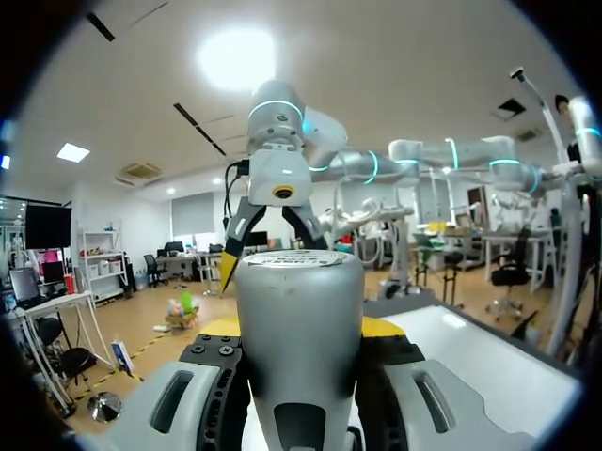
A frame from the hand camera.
For this image, determine the depth of pixel (163, 275). (in metres) Answer in JSON.

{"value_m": 4.37}

Estimate how far from the lens pixel (218, 94) is. (in metres) Answer in JSON.

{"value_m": 1.65}

Not the pixel distance, the real one: how far is pixel (364, 137) from pixel (163, 275), in metres? Answer in JSON.

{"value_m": 5.87}

Can you tell me which is farther away, pixel (416, 279) or pixel (363, 140)? Answer in JSON.

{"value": "pixel (363, 140)"}

Please report the distance between the lens and pixel (440, 208). (in metres) Answer in JSON.

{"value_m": 4.20}

Is the camera closer to pixel (364, 137) than to pixel (465, 303)? Answer in JSON.

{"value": false}

